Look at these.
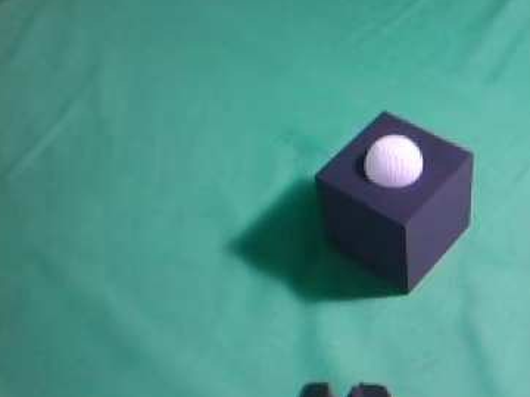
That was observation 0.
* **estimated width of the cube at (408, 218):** 0.110m.
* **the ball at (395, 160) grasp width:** 0.040m.
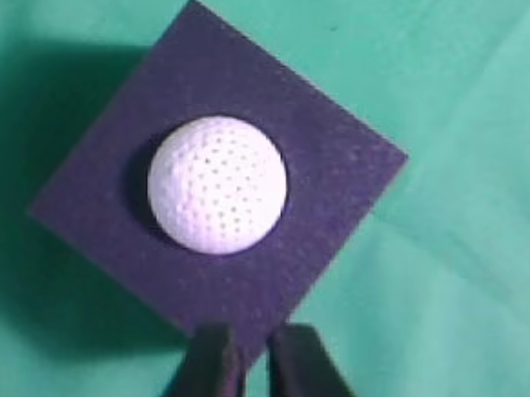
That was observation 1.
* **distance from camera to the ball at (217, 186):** 0.246m.
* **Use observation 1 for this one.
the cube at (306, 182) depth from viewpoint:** 0.257m.
